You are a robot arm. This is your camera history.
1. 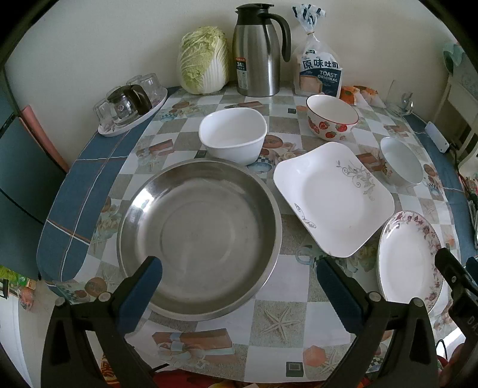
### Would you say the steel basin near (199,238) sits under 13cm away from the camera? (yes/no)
No

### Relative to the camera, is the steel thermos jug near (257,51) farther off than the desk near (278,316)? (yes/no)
Yes

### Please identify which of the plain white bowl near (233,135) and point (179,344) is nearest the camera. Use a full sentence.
The nearer to the camera, of the plain white bowl near (233,135) and point (179,344), is point (179,344).

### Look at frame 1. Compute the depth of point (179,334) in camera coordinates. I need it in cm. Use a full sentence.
From the lens, point (179,334) is about 18.5cm away.

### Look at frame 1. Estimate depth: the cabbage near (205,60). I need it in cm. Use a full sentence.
The cabbage near (205,60) lies at roughly 35.2cm from the camera.

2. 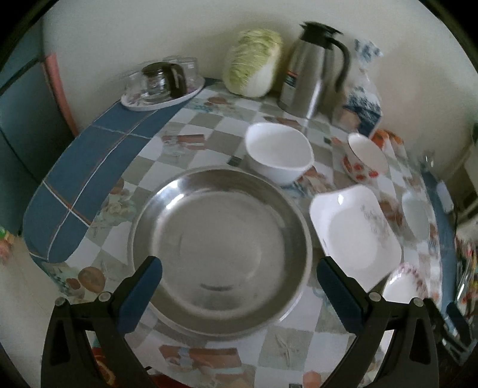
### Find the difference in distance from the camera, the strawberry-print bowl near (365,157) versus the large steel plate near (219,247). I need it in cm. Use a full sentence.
With the large steel plate near (219,247) set to zero depth, the strawberry-print bowl near (365,157) sits at 9.4cm.

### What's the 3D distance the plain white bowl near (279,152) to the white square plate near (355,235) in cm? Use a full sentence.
The vector from the plain white bowl near (279,152) to the white square plate near (355,235) has a length of 21.0cm.

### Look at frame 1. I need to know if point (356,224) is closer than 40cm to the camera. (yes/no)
Yes

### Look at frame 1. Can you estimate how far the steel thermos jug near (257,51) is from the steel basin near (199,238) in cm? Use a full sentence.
Going straight from the steel basin near (199,238) to the steel thermos jug near (257,51) covers 44.7cm.

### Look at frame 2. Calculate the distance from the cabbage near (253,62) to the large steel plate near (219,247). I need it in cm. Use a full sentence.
Going straight from the cabbage near (253,62) to the large steel plate near (219,247) covers 42.1cm.

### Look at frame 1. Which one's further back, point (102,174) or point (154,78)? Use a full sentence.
Of point (102,174) and point (154,78), the more remote from the camera is point (154,78).

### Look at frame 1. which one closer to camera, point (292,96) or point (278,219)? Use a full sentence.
Measured from the camera, the closer of point (292,96) and point (278,219) is point (278,219).

